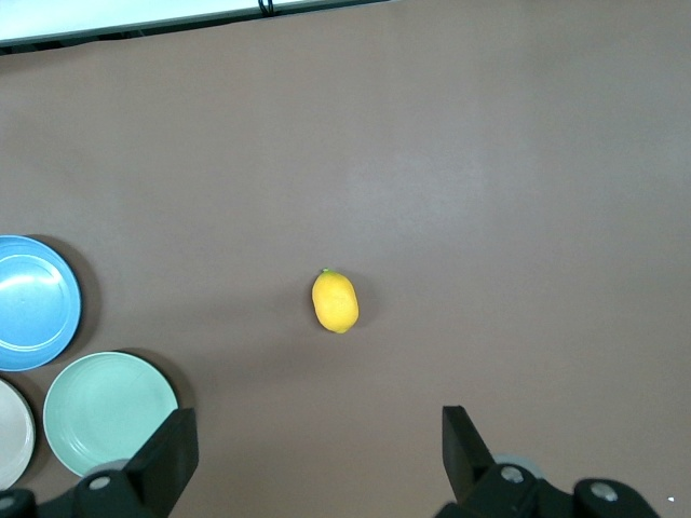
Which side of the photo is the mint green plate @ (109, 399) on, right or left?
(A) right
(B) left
B
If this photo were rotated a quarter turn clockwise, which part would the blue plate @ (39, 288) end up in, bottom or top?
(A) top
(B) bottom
A
